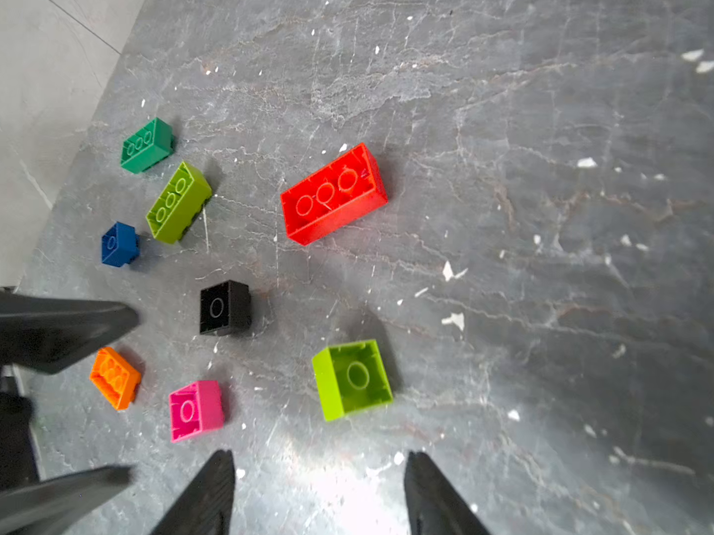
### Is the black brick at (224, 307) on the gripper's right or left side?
Left.

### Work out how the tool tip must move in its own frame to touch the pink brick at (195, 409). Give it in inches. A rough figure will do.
Left: 4 in, down: 4 in, forward: 4 in.

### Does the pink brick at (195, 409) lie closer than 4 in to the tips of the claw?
No.

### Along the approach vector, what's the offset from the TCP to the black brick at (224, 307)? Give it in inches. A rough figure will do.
5 in.

